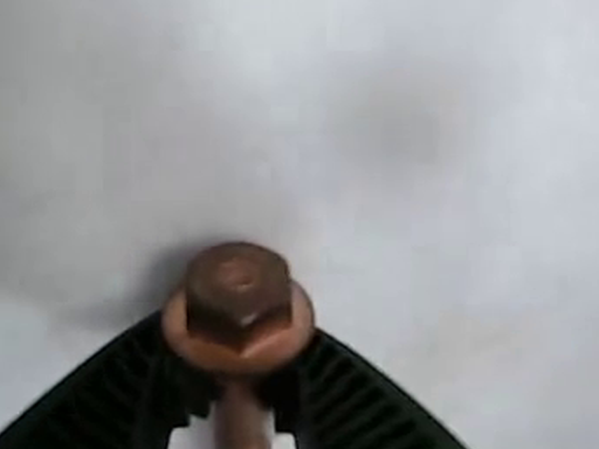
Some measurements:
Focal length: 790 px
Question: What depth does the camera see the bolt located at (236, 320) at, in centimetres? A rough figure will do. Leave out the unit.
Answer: 11

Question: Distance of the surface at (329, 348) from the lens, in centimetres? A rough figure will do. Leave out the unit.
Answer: 12

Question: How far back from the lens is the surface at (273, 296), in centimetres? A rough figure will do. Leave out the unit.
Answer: 11

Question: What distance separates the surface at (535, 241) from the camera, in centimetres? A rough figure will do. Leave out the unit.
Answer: 12

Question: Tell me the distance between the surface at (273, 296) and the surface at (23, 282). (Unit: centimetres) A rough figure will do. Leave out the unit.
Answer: 4

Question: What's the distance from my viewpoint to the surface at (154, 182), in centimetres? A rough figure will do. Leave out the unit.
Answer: 11

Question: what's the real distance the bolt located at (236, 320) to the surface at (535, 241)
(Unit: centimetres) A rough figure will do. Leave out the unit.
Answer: 5

